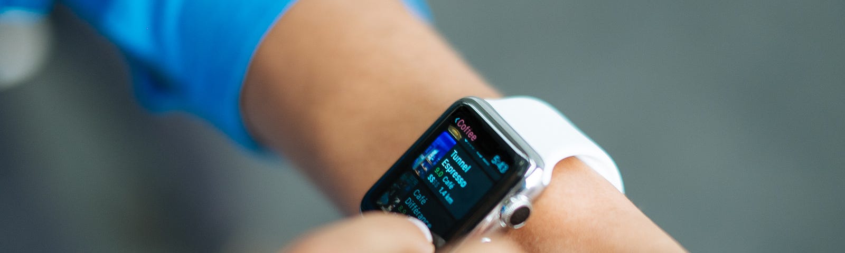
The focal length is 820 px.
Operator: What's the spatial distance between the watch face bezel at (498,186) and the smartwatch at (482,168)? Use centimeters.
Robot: 0.8 centimeters
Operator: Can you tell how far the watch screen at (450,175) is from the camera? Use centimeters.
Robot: 21.9 centimeters
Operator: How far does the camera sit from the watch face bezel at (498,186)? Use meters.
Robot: 0.210 meters
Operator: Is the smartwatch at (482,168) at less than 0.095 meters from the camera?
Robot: no
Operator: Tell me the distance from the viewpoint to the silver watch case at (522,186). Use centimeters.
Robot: 20.9 centimeters
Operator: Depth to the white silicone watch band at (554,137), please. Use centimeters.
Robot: 22.1 centimeters
